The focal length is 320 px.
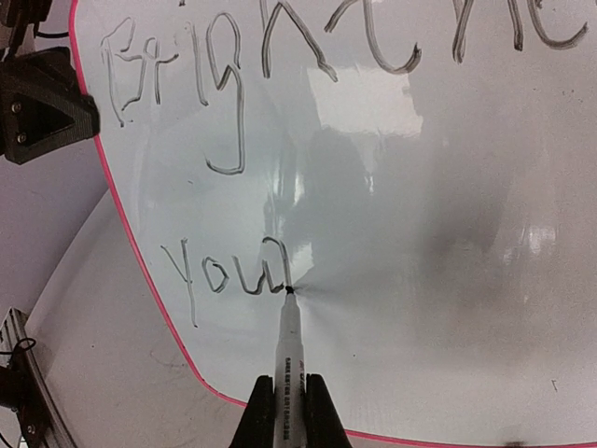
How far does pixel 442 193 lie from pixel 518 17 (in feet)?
0.22

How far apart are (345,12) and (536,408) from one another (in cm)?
21.1

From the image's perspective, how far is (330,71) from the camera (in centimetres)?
10.0

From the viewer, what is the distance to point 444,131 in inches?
3.73

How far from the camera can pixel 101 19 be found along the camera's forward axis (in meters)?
0.12

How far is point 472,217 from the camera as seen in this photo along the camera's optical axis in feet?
0.34

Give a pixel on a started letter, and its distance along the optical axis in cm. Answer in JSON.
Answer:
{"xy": [225, 275], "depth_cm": 16.6}

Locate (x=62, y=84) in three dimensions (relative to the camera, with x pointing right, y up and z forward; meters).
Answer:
(-0.137, 0.084, 0.146)

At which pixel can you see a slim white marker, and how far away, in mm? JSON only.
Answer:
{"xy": [289, 351], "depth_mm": 105}

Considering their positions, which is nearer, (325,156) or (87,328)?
(325,156)

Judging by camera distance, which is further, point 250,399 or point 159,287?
point 159,287

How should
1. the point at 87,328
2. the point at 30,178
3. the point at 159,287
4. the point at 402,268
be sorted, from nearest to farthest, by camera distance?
the point at 402,268
the point at 159,287
the point at 87,328
the point at 30,178

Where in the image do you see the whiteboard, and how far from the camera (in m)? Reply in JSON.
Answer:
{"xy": [449, 251], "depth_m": 0.111}

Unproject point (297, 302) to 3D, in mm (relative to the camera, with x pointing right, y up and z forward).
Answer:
(3, -38, 154)

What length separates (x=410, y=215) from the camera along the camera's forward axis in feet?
0.37

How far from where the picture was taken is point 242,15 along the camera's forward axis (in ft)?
0.33

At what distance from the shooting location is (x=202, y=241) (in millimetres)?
162

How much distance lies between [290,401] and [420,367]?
3.49 inches

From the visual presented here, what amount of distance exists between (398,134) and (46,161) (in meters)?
0.63

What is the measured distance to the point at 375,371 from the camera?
0.15 metres
